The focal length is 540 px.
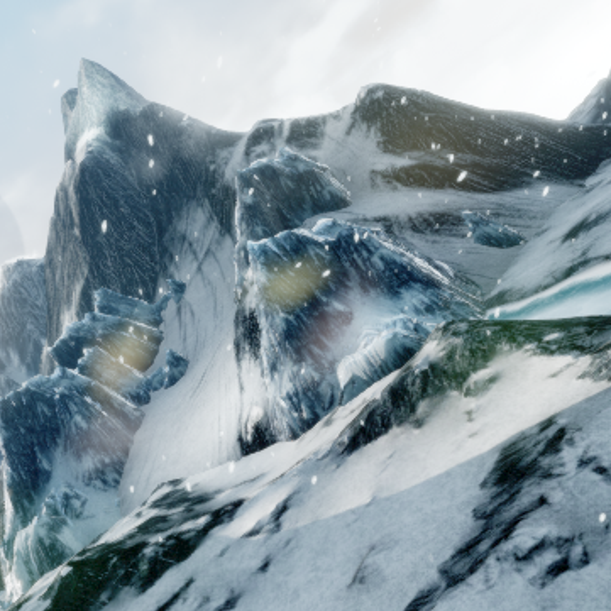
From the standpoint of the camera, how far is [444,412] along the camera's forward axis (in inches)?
355

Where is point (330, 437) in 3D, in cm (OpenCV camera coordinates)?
(48, 283, 1156)

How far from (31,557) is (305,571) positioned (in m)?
15.2

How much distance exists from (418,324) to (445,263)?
6.38 m

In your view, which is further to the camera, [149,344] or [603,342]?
[149,344]

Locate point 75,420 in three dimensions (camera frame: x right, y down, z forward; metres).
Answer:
(-10.19, 5.08, 22.29)

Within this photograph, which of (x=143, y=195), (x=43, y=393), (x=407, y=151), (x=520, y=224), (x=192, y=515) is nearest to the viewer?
(x=192, y=515)

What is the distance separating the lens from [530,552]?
187 inches

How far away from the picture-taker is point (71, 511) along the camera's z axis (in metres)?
19.0

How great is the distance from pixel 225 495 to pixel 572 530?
9722 millimetres

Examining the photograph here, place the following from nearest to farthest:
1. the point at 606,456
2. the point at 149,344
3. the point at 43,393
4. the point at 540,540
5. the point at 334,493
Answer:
the point at 540,540 → the point at 606,456 → the point at 334,493 → the point at 43,393 → the point at 149,344

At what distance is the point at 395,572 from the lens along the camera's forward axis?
19.6ft

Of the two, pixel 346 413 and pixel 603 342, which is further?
pixel 346 413

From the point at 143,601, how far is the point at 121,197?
37.1 meters

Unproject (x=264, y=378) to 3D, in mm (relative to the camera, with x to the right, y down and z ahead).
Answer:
(-1410, 2412, 17629)

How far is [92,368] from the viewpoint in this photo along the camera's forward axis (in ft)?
89.1

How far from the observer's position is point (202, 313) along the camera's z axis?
98.1ft

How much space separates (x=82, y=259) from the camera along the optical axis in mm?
39290

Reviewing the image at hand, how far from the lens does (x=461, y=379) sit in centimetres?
937

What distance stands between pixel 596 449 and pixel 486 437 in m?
2.19

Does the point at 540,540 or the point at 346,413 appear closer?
the point at 540,540

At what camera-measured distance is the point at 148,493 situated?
18.4m

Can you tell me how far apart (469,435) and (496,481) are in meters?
1.60
